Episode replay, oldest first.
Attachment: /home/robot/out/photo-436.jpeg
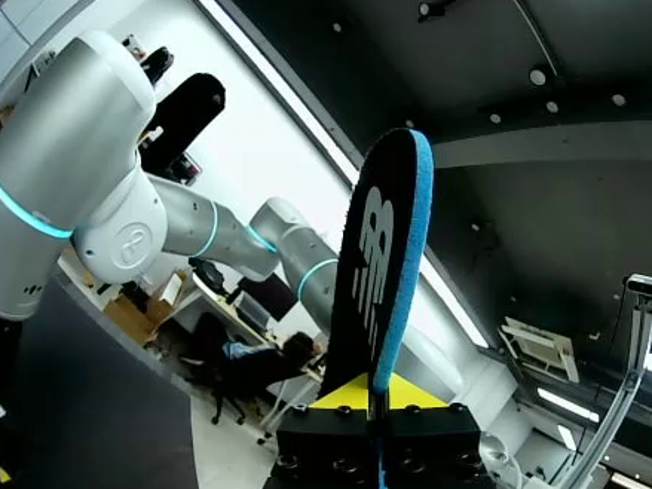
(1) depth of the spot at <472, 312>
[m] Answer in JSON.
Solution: {"value_m": 3.75}
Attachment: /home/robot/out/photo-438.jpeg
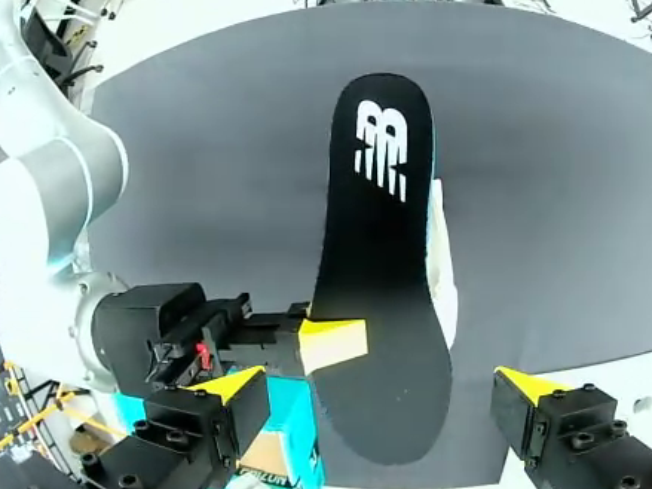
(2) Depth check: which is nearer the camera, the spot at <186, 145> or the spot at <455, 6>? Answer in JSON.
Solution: {"value": "spot at <455, 6>"}
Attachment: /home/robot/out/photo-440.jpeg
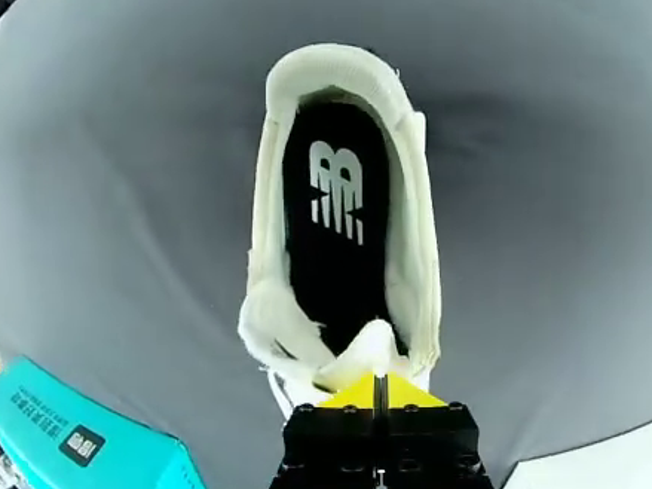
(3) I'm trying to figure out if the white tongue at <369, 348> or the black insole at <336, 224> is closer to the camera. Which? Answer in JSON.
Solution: {"value": "white tongue"}
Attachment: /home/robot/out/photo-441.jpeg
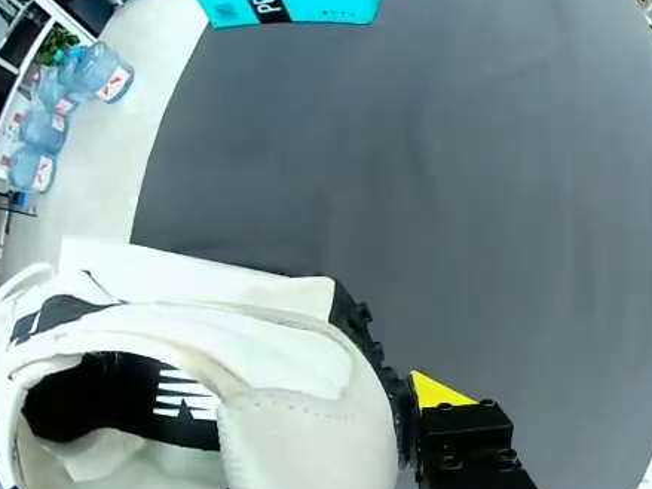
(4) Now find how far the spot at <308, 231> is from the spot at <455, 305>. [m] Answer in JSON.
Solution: {"value_m": 0.20}
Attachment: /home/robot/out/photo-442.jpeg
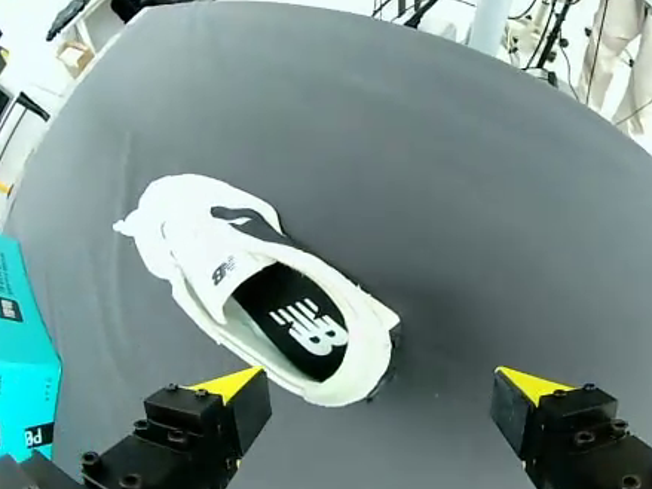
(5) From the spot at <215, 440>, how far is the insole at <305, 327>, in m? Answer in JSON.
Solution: {"value_m": 0.16}
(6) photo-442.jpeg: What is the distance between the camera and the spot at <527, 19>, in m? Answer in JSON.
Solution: {"value_m": 1.11}
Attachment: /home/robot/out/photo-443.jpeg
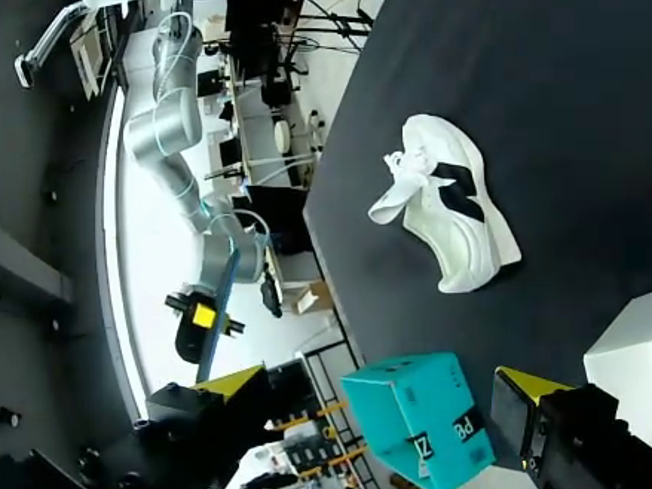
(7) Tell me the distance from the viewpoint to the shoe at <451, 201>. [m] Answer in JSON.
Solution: {"value_m": 0.39}
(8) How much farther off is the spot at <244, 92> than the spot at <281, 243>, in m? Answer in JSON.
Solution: {"value_m": 0.87}
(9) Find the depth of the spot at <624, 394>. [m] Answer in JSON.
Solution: {"value_m": 0.15}
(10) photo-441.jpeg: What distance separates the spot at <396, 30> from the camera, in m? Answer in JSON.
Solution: {"value_m": 0.39}
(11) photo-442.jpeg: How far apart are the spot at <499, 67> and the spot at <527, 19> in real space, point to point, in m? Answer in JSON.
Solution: {"value_m": 1.54}
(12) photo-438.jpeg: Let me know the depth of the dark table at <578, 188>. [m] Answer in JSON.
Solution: {"value_m": 0.39}
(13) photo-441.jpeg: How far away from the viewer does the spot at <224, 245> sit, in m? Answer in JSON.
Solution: {"value_m": 0.39}
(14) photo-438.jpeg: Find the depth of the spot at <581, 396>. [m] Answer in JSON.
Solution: {"value_m": 0.05}
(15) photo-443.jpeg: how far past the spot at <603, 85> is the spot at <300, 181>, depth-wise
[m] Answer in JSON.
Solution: {"value_m": 3.75}
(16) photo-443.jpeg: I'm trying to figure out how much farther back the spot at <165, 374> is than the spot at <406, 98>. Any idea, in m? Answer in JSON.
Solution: {"value_m": 2.36}
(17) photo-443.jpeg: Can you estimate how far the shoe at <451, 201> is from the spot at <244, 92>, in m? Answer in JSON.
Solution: {"value_m": 4.45}
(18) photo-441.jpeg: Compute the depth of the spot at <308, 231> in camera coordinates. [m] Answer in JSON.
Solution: {"value_m": 0.38}
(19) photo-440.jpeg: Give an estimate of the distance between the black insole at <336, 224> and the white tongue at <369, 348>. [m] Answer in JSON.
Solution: {"value_m": 0.08}
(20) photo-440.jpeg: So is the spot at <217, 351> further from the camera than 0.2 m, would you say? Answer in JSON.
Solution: {"value": true}
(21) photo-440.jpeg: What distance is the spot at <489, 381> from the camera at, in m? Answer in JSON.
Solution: {"value_m": 0.23}
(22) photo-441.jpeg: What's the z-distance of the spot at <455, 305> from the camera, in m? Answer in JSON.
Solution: {"value_m": 0.34}
